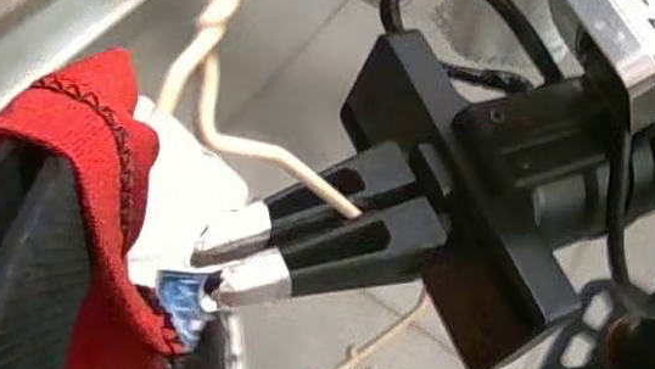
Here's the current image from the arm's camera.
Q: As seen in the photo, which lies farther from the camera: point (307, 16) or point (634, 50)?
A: Point (307, 16).
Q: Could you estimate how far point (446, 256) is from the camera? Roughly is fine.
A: About 27 centimetres.
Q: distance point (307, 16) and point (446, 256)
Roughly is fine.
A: About 128 centimetres.
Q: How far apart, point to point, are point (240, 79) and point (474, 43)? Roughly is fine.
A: About 59 centimetres.
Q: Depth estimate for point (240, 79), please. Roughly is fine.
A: About 139 centimetres.
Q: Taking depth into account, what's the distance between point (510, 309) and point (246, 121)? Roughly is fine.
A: About 111 centimetres.
